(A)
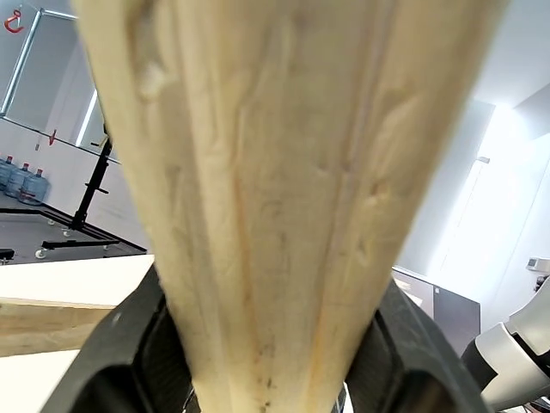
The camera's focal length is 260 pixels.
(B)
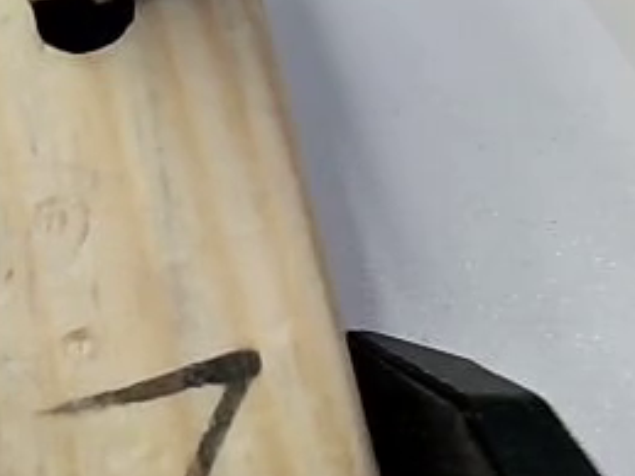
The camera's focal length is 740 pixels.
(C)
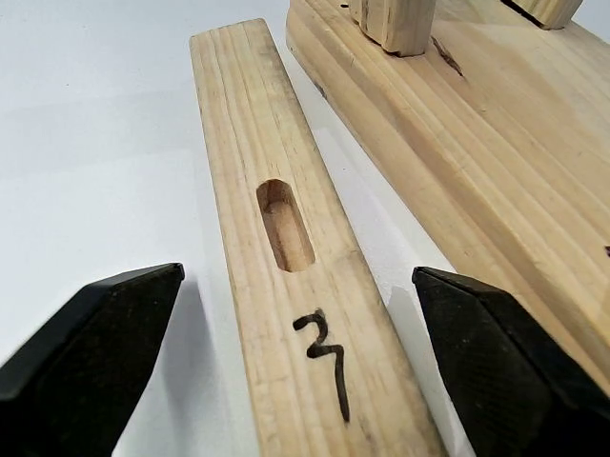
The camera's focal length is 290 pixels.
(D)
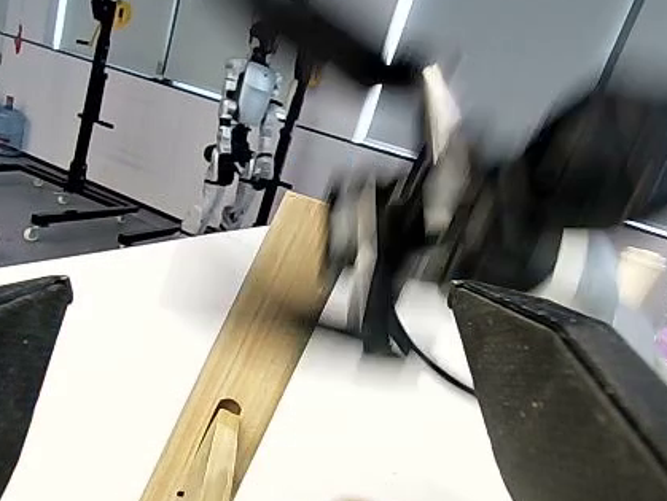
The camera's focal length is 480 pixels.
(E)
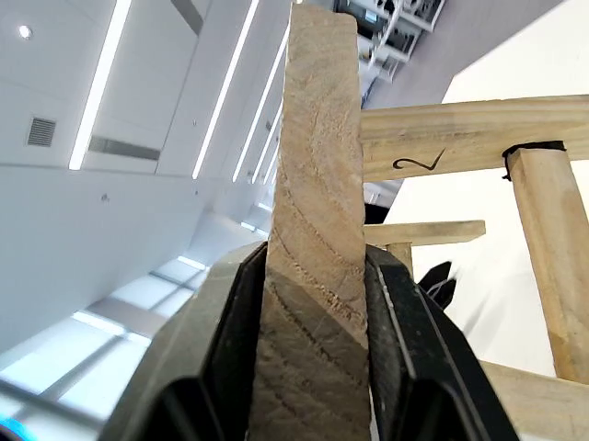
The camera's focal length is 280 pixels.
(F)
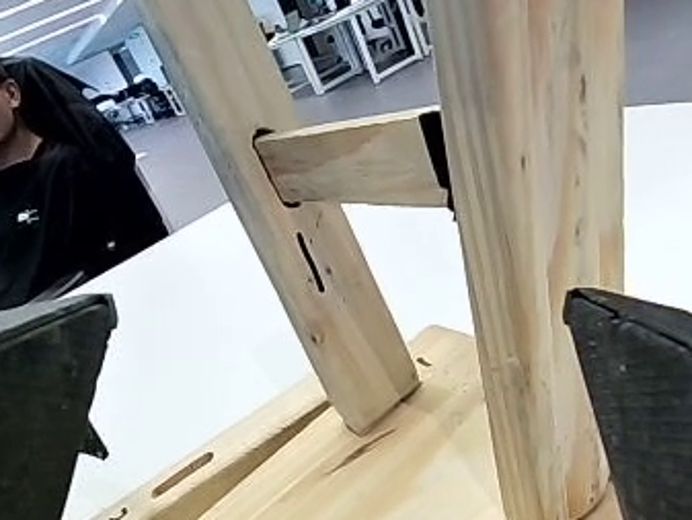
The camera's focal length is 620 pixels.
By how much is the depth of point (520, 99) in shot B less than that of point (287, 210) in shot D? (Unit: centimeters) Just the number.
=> 3.7
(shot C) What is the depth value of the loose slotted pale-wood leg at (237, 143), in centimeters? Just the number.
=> 10.3
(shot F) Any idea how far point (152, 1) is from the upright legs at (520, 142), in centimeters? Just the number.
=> 13.6
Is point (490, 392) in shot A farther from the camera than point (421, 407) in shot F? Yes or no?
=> Yes
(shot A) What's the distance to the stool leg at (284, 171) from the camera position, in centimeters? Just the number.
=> 5.0
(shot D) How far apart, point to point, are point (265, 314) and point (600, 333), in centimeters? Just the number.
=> 11.2
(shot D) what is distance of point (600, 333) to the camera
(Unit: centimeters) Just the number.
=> 7.3
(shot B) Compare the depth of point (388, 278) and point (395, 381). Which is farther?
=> point (388, 278)
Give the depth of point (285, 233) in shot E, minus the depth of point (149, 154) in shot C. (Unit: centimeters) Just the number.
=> -5.0
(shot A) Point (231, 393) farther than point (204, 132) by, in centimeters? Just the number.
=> 2.3
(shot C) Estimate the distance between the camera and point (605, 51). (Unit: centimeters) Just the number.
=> 14.6
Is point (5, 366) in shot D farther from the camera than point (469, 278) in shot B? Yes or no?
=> No
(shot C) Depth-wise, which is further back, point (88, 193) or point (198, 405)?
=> point (88, 193)
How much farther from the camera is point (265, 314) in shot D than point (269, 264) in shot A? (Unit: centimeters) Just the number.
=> 11.1
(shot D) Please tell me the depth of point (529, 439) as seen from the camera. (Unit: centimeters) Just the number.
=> 7.5
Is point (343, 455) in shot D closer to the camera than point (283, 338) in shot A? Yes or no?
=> No
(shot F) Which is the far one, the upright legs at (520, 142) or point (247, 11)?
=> point (247, 11)
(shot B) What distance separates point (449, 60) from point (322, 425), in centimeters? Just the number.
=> 9.1
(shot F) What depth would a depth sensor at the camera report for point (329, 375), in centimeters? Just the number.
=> 23.4
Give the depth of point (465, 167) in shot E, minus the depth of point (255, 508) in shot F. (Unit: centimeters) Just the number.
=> -9.7
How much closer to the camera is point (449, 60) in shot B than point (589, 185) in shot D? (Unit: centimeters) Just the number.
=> 5.1
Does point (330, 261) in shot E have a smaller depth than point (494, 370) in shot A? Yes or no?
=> Yes
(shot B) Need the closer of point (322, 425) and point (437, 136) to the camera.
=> point (322, 425)
